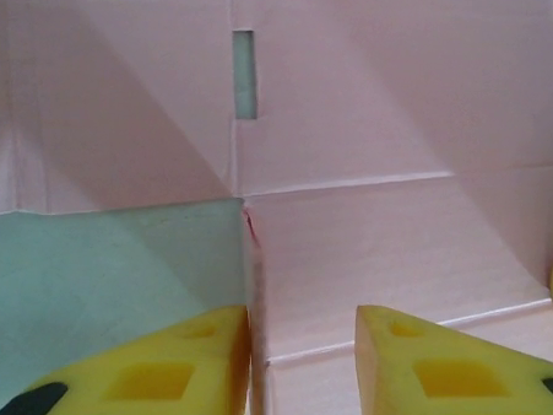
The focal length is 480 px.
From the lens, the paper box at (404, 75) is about 122 mm away.
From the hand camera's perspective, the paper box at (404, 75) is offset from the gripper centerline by 36 mm up.
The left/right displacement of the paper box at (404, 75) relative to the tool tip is 26 mm right.
